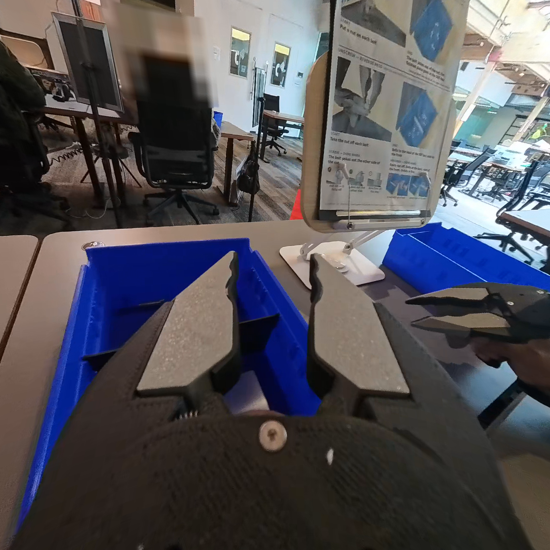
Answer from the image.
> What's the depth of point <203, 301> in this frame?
92 millimetres
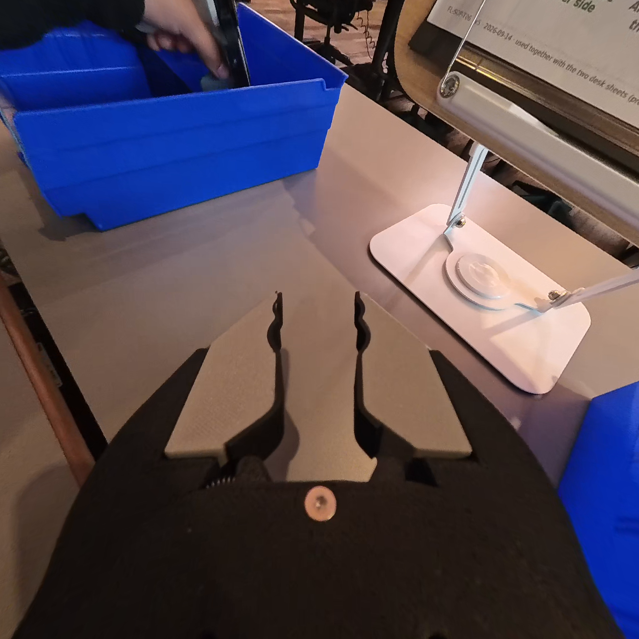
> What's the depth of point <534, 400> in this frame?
239 millimetres
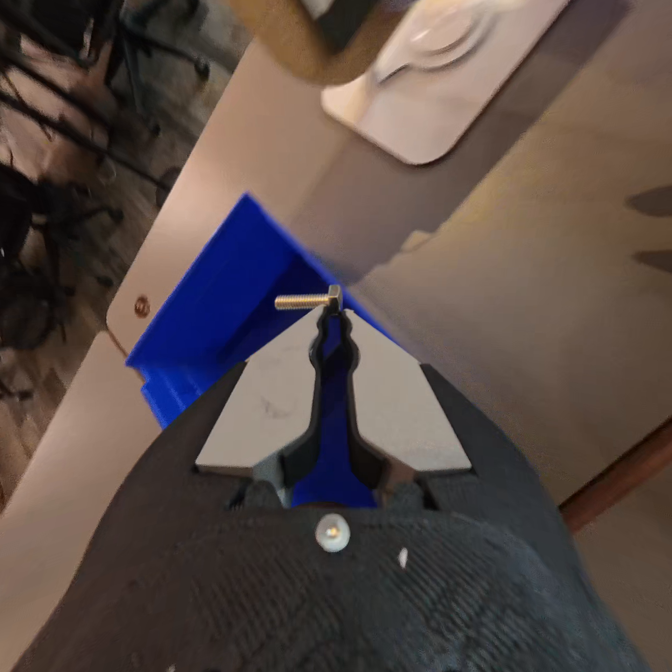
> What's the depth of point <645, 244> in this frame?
216 millimetres
